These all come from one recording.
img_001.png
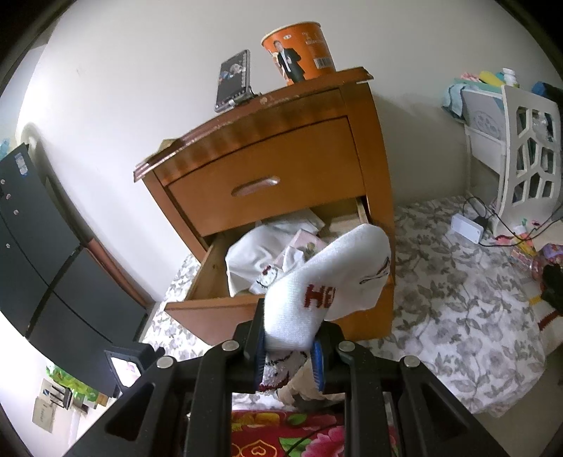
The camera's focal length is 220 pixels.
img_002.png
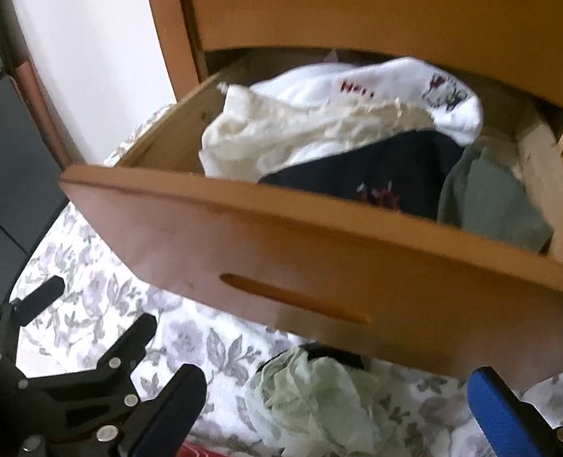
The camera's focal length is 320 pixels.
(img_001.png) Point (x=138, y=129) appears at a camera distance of 659 millimeters.
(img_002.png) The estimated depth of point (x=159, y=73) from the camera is 836 millimeters.
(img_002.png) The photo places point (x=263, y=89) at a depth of 272 millimeters.
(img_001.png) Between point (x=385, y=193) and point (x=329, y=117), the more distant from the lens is point (x=385, y=193).
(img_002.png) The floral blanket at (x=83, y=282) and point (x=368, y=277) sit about 527 millimeters from each other.
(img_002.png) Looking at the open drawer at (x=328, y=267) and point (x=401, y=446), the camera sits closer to the open drawer at (x=328, y=267).
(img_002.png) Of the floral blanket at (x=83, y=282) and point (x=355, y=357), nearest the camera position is point (x=355, y=357).
